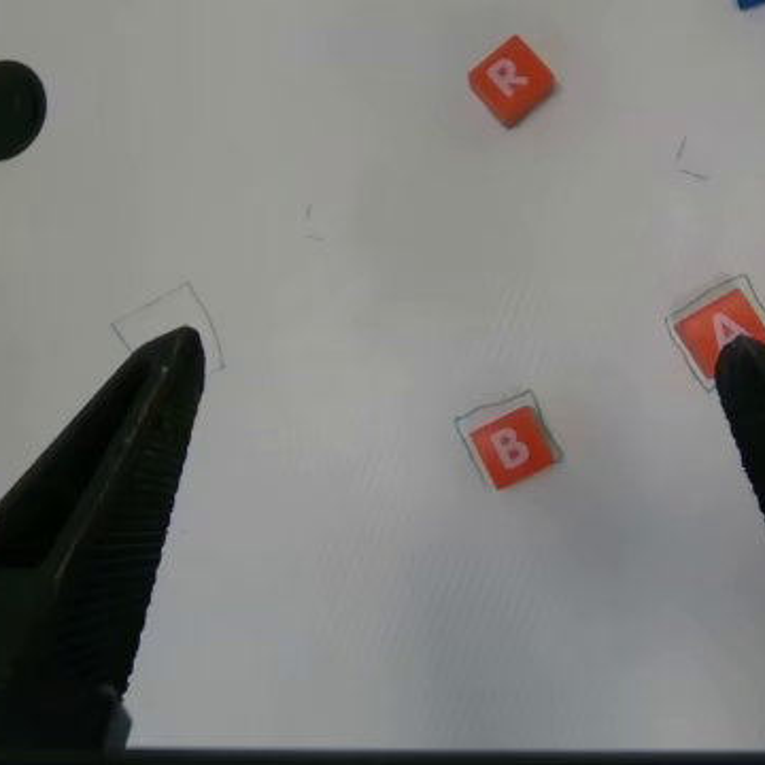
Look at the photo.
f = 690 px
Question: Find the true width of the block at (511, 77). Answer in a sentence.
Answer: The real width of the block at (511, 77) is roughly 0.032 metres.

